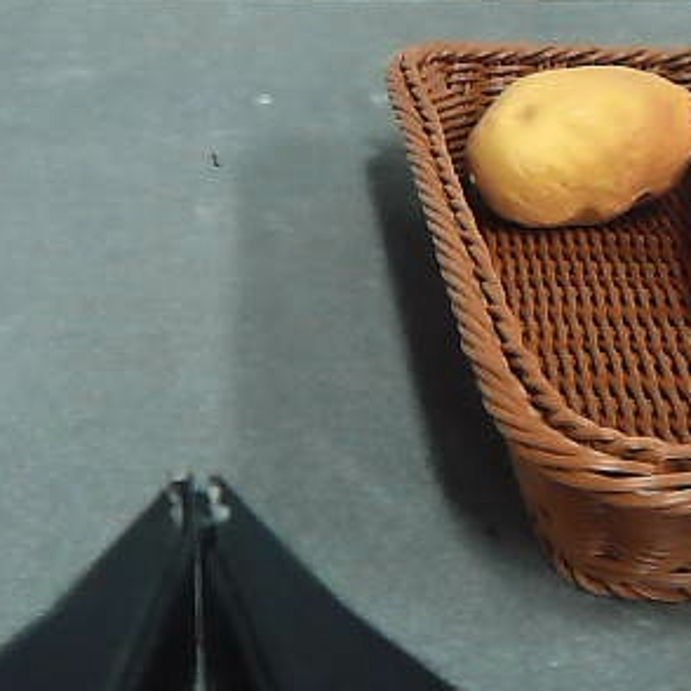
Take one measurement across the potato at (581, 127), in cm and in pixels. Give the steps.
Actual span ≈ 6.2 cm
Endpoints: (578, 66), (588, 224)
Apparent span = sqrt((588 - 578)^2 + (224 - 66)^2) = 158 px
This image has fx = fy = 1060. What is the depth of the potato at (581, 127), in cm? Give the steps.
Depth = focal length * actual span / apparent span = 1060 * 6.2 / 158 = 41.6 cm
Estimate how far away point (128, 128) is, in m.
0.533
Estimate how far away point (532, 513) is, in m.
0.275
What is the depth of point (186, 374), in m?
0.352
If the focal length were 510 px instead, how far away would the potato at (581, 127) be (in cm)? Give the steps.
Depth = focal length * actual span / apparent span = 510 * 6.2 / 158 = 20.0 cm
